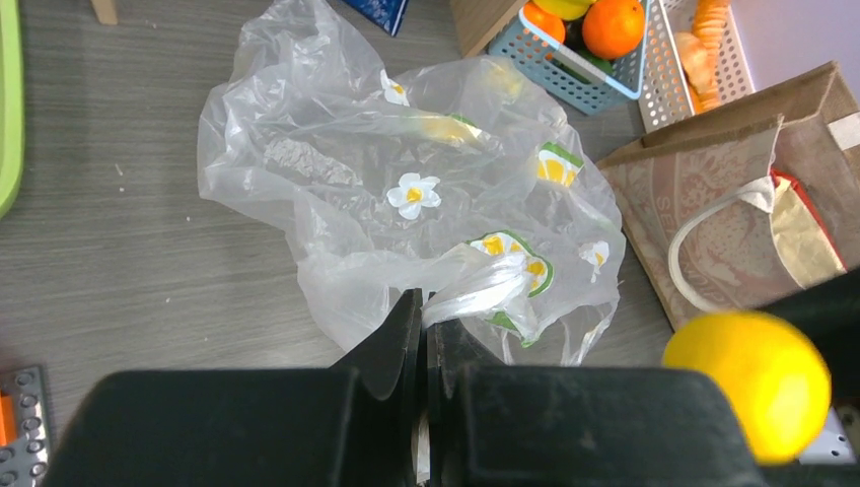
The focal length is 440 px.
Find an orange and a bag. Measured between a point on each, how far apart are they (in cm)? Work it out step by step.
Orange: at (614, 24), depth ≈ 54.5 cm
Bag: at (428, 185), depth ≈ 31.1 cm
Offset across the image ≈ 33.0 cm
Depth offset = 54.5 - 31.1 = 23.4 cm
Distance = √(offset across the image² + depth offset²) = √(33.0² + 23.4²) = 40.5 cm
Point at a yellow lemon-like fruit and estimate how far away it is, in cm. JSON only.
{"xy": [741, 347], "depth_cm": 22.3}
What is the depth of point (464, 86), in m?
0.346
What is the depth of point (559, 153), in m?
0.351
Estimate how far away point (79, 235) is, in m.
0.351
